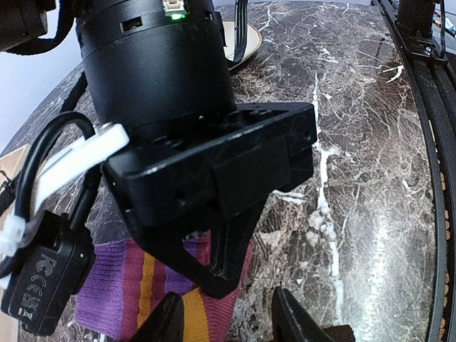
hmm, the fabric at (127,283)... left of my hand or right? Left
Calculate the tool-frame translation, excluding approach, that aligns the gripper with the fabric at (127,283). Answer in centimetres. Left by 7.2 centimetres and down by 5.4 centimetres
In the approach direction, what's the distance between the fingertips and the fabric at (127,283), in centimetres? About 4.9 centimetres
